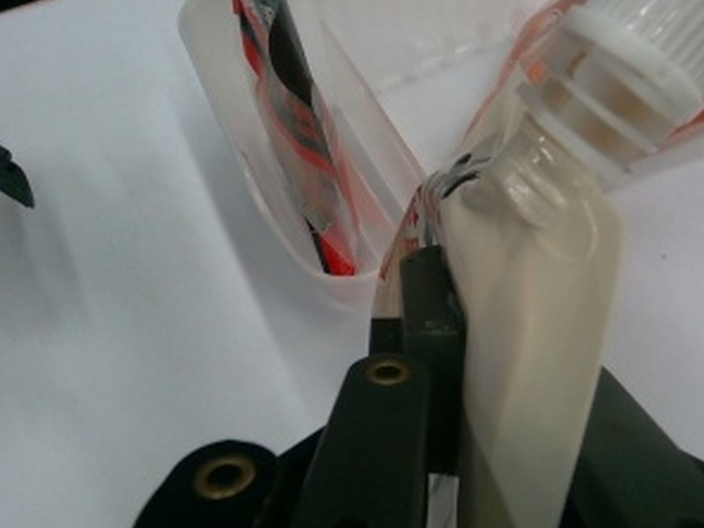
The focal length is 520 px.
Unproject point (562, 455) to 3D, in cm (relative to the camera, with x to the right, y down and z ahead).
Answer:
(2.5, 2.3, 6.0)

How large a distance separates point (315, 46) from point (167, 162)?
0.109 metres

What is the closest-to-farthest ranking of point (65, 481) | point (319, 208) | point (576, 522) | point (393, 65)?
point (576, 522), point (319, 208), point (65, 481), point (393, 65)

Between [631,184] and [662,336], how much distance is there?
0.086 m

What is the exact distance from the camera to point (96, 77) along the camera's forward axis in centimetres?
34.6

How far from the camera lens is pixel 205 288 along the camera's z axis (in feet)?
0.892

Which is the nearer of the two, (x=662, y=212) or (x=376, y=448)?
(x=376, y=448)

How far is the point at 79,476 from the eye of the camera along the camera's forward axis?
240 mm

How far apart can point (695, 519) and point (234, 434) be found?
21.7 cm

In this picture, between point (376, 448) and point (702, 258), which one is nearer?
point (376, 448)

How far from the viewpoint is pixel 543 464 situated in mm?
61

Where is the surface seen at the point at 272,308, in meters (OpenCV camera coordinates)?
(-0.039, 0.022, 0.263)

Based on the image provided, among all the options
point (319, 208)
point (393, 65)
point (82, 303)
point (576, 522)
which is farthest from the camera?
point (393, 65)

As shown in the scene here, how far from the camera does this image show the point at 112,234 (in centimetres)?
29.3

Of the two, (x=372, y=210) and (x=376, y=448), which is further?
(x=372, y=210)

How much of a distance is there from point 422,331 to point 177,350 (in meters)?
0.206

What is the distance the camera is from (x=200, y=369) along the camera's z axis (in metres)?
0.254

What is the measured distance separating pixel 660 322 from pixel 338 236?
0.159 meters

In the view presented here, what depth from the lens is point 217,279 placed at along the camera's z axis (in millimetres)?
273

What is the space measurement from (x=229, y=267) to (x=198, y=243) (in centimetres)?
2.4

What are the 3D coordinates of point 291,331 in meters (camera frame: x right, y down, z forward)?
(-0.029, 0.033, 0.256)

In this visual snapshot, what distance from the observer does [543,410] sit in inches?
2.51

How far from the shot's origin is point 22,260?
292 millimetres
